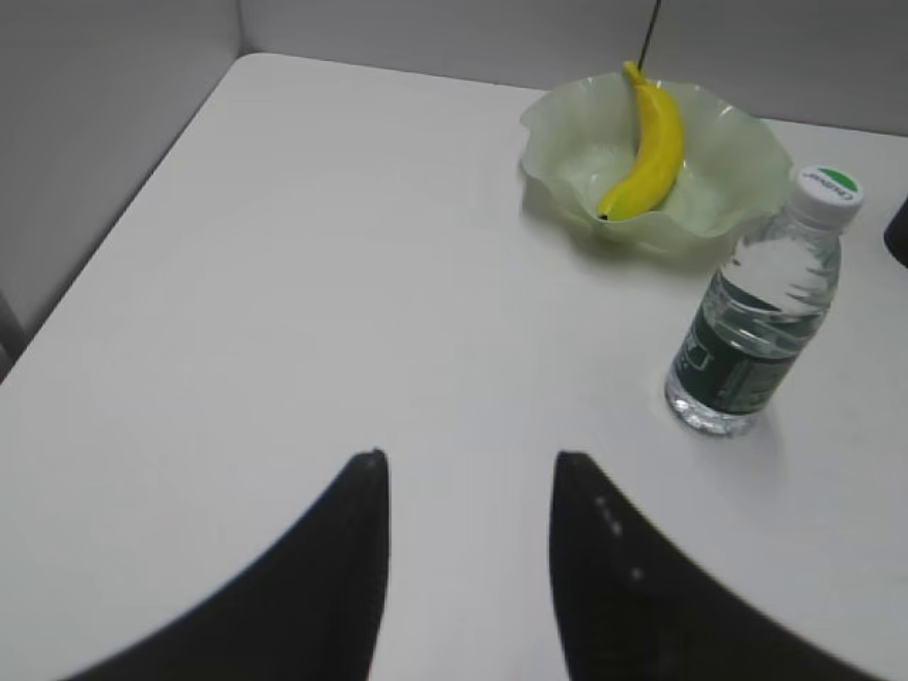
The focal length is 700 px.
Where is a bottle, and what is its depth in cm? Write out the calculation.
Pixel: (752, 327)
Opposite edges: (720, 266), (814, 332)
Size in pixels = sqrt((814 - 720)^2 + (332 - 266)^2) = 115 px
Actual size: about 5.8 cm
Depth = focal length * actual size / size in pixels = 700 * 5.8 / 115 = 35.3 cm
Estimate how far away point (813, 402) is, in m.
0.459
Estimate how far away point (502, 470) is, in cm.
40.5
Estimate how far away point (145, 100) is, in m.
0.546
